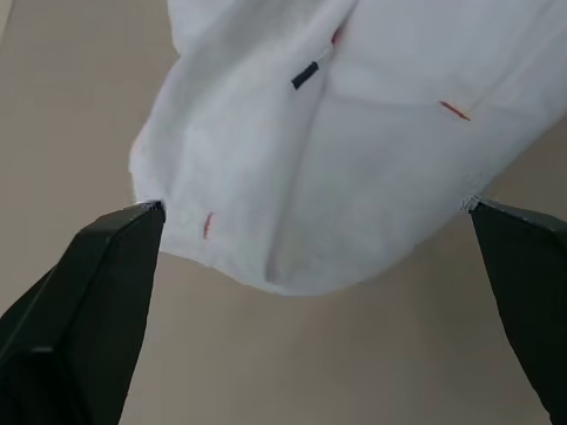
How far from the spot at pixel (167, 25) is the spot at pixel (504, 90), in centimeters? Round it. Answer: About 13 cm.
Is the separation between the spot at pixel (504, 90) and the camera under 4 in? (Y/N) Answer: N.
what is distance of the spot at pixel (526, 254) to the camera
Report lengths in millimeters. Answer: About 85 mm.
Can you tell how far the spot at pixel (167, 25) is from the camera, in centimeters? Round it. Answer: About 19 cm.
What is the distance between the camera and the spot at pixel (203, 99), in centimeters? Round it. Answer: About 15 cm.
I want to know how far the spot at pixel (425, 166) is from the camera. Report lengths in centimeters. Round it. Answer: About 13 cm.
